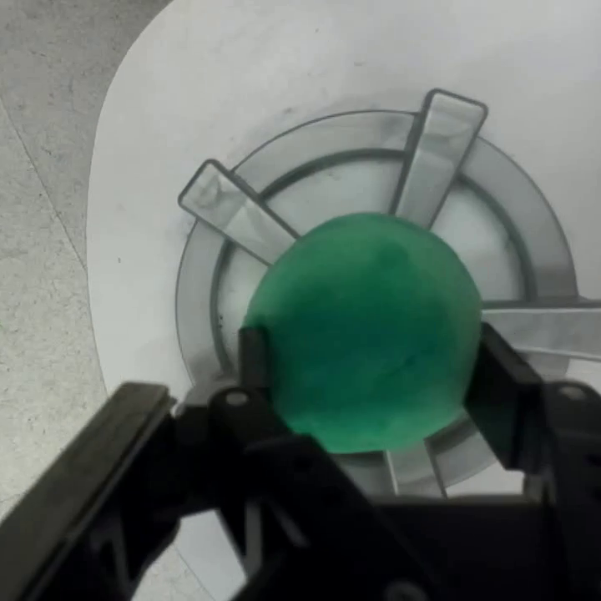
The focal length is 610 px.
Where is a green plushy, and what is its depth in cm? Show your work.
Position in the image: (366, 307)
Endpoints: (329, 221), (410, 443)
Apparent size = √((410 − 329)² + (443 − 221)²) = 236 px
Actual size ≈ 6.1 cm
Depth = focal length × actual size / apparent size = 610 × 6.1 / 236 = 15.8 cm
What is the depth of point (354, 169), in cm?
20.1
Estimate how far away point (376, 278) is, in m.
0.147
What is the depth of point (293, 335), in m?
0.151
